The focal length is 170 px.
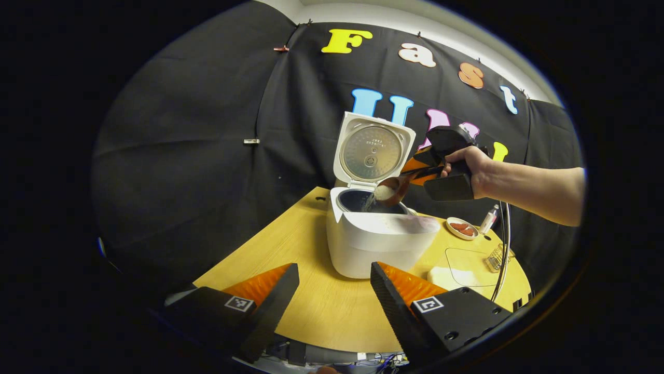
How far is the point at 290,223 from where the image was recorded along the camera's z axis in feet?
1.738

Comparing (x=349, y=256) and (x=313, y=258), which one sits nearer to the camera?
(x=349, y=256)

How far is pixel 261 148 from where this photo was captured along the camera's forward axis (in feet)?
2.858

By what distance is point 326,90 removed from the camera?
0.760 meters

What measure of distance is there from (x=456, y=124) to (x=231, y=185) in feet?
4.215

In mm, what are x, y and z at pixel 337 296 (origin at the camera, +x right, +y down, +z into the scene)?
(10, 254, 281)

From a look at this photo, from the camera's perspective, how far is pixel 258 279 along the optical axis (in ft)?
0.344

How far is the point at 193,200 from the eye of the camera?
0.550 meters

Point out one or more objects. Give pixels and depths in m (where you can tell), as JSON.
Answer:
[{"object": "small bottle", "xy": [488, 221]}, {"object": "wooden spoon", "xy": [395, 190]}, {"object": "wire chopstick holder", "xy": [497, 255]}, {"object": "white rice cooker", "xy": [384, 239], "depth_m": 0.276}]

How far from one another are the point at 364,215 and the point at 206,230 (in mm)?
810

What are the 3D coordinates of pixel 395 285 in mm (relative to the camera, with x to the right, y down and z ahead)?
(46, 80, 96)

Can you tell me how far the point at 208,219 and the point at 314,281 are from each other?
68.5 centimetres

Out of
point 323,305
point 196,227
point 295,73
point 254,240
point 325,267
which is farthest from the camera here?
point 295,73

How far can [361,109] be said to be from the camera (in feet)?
2.515

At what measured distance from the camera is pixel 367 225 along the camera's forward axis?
0.279m

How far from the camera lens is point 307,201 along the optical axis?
726 mm

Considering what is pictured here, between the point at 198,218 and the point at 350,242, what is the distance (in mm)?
740

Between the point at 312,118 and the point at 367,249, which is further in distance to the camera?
the point at 312,118
